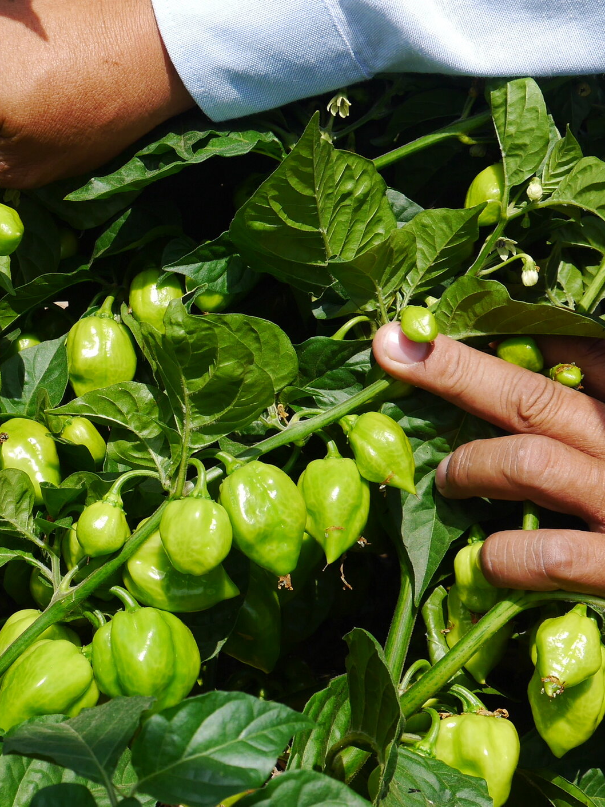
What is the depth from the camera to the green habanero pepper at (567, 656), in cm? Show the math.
Edge pixels: (535, 664), (600, 633)
Real size parallel to the image plane ≈ 2.6 cm
Apparent size = √((600 - 535)² + (664 - 633)²) = 72 px
Focal length ≈ 2700 px
Distance from the camera = focal length · real size / apparent size = 2700 · 2.6 / 72 = 97.5 cm
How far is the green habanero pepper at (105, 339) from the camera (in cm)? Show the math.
Edge pixels: (106, 297), (132, 379)
Real size parallel to the image plane ≈ 3.3 cm
Apparent size = √((132 - 106)² + (379 - 297)²) = 86 px
Distance from the camera = focal length · real size / apparent size = 2700 · 3.3 / 86 = 103.6 cm
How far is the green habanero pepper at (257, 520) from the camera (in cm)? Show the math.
Edge pixels: (247, 462), (288, 581)
Real size parallel to the image plane ≈ 4.4 cm
Apparent size = √((288 - 247)² + (581 - 462)²) = 126 px
Distance from the camera = focal length · real size / apparent size = 2700 · 4.4 / 126 = 94.3 cm
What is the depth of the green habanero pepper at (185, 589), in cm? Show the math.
Edge pixels: (141, 546), (238, 594)
Real size parallel to the image plane ≈ 3.9 cm
Apparent size = √((238 - 141)² + (594 - 546)²) = 108 px
Distance from the camera = focal length · real size / apparent size = 2700 · 3.9 / 108 = 97.5 cm
